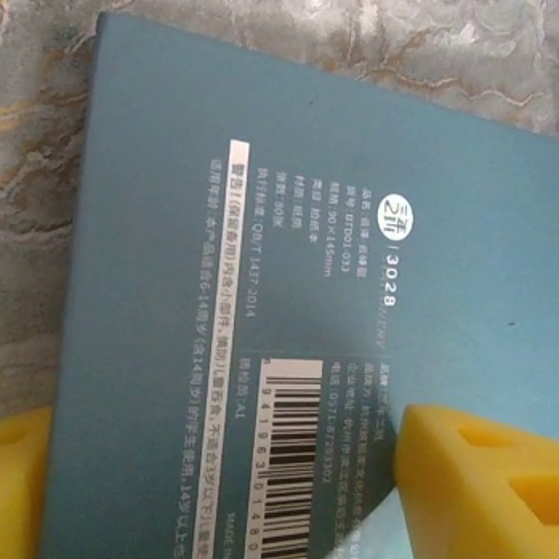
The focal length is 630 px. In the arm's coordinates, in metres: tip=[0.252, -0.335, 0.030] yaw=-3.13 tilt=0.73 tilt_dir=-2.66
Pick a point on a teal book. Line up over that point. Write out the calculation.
Teal book: pixel (354, 271)
Where the gripper would land: (242, 442)
Offset right in the image: about 0.013 m
Offset up in the image: about 0.026 m
Image right, in the arm's axes = (cos(yaw), sin(yaw)) = (cos(-3.13), sin(-3.13)) = (-1.000, -0.012)
Image up, in the arm's axes = (-sin(yaw), cos(yaw)) = (0.012, -1.000)
Move = offset right * image right + offset up * image up = 0.013 * (-1.000, -0.012) + 0.026 * (0.012, -1.000) = (-0.013, -0.026) m
Target = tip + move = (0.252, -0.335) + (-0.013, -0.026) = (0.239, -0.361) m
Length of the move = sqrt((-0.013)^2 + (-0.026)^2) = 0.029 m
Lined up before moving (within 0.02 m)? 0.029 >= 0.02, so no
